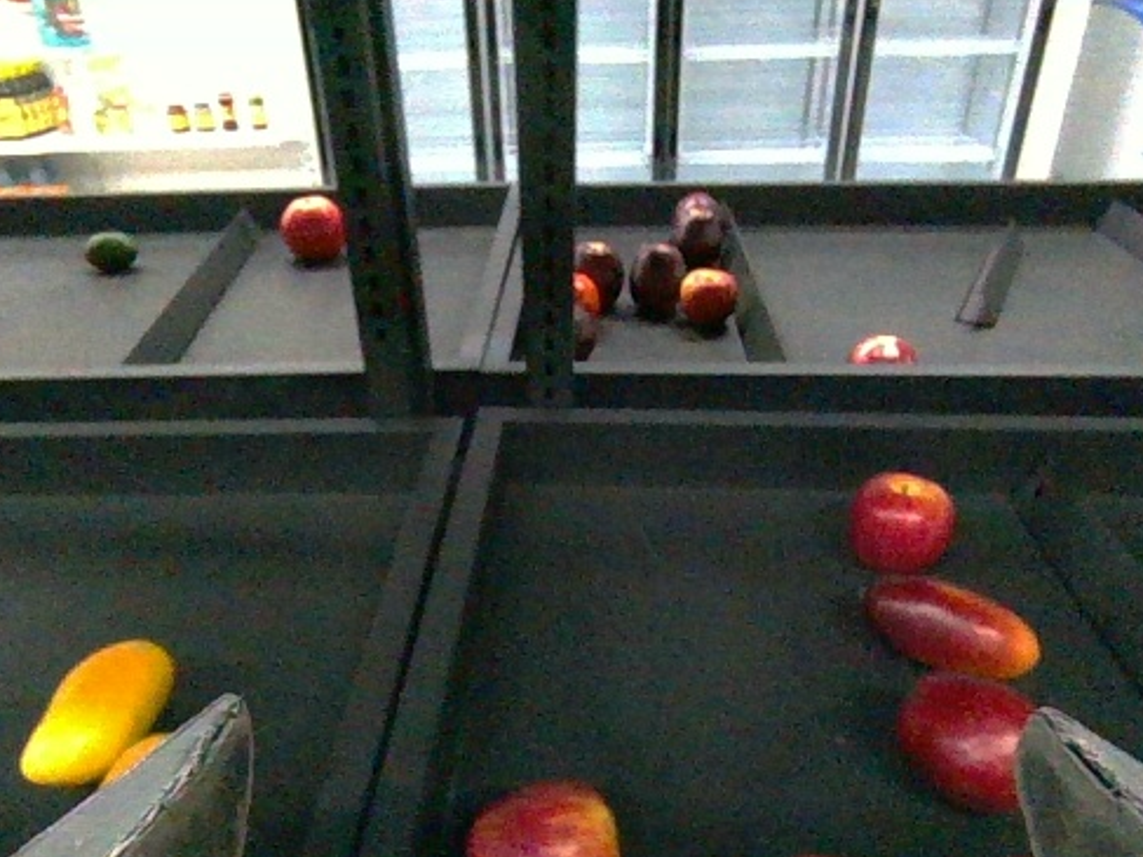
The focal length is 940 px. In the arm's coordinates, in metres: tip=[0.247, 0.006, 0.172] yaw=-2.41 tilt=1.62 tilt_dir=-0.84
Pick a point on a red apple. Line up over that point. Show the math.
Red apple: at (545, 851)
Where the gripper would land: below the picture
Offset right in the picture ≈ -0.024 m
Offset up in the picture ≈ 0.279 m
Picture right, in the arm's axes = (cos(yaw), sin(yaw)) = (cos(-2.41), sin(-2.41)) = (-0.744, -0.668)
Picture up, in the arm's axes = (-sin(yaw), cos(yaw)) = (0.668, -0.744)
Move = offset right × picture right + offset up × picture up = -0.024 × (-0.744, -0.668) + 0.279 × (0.668, -0.744) = (0.204, -0.192) m
Goal = tip + move = (0.247, 0.006) + (0.204, -0.192) = (0.451, -0.186) m
Distance to move = √(0.204² + (-0.192)²) = 0.280 m
Lined up before the move (within 0.02 m)? 0.280 ≥ 0.02, so no
